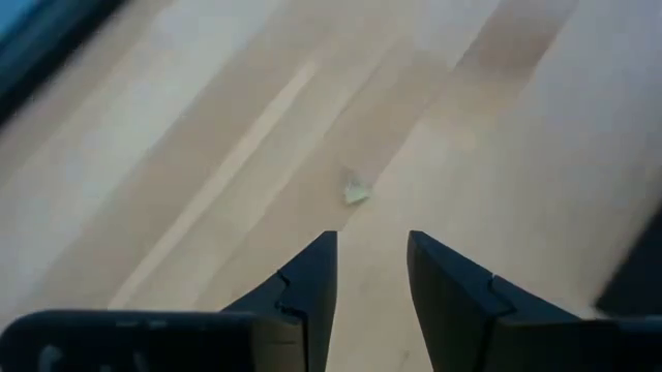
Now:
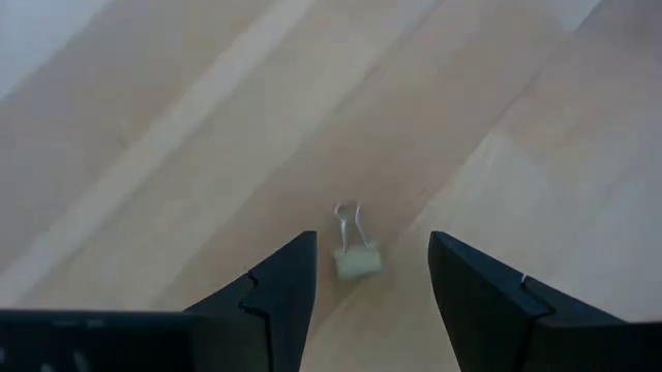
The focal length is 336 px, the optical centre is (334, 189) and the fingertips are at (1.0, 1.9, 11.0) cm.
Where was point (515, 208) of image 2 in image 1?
[429, 166]
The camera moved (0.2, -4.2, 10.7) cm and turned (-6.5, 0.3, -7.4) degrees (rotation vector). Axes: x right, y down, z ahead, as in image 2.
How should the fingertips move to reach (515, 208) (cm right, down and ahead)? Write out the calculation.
In image 1: (429, 166)
Lens distortion: small
With the camera's turn undone = (429, 166) rotated by (6.5, -0.3, 7.4) degrees = (433, 140)
Shift in x = 433 - 515 = -82 px
Pixels from centre = 433 - 334 = 99 px
Depth = (focal length * move right - pixels from centre * move ahead) / shift = (336 * 0.2 - 99 * 10.7) / (-82) = (67.2 - 1059.3) / (-82) = -992.1 / (-82) = 12.1 cm
Right of the camera = (x - centre x) * depth / focal length = (515 - 334) * 12.1 / 336 = 6.5 cm
Down from the camera = (y - centre y) * depth / focal length = (208 - 189) * 12.1 / 336 = 0.7 cm
Offset = (right, down, depth) - fingertips = (6.5, 0.7, 12.1) - (1.0, 1.9, 11.0) = (5.5, -1.2, 1.1) cm
Would the fingertips close on that exact spot? no
